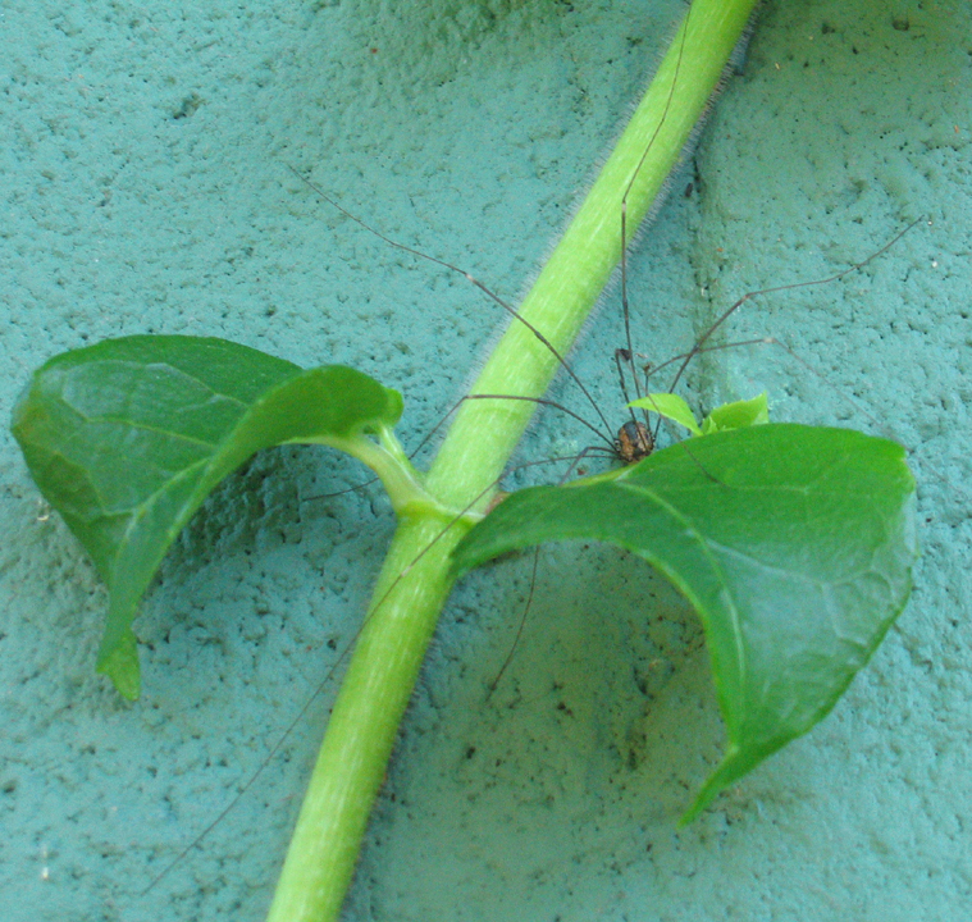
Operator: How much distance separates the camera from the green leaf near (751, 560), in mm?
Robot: 131 mm
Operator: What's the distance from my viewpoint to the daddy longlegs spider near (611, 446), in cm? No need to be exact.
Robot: 18 cm
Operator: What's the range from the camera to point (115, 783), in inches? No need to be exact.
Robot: 6 in
